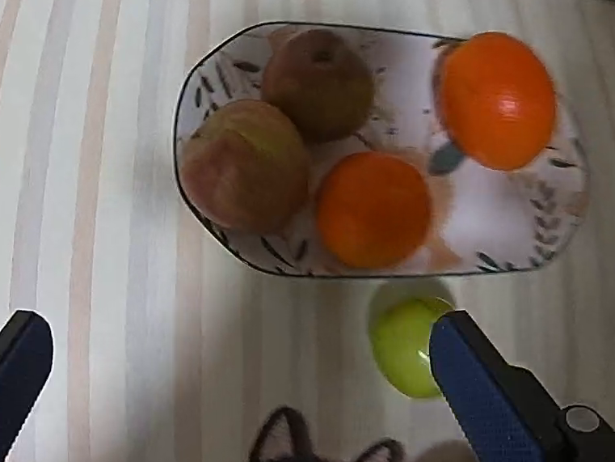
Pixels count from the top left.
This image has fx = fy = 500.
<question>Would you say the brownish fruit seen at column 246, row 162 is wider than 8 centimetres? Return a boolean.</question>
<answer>false</answer>
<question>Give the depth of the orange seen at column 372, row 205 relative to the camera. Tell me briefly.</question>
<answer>Depth: 23.5 centimetres.</answer>
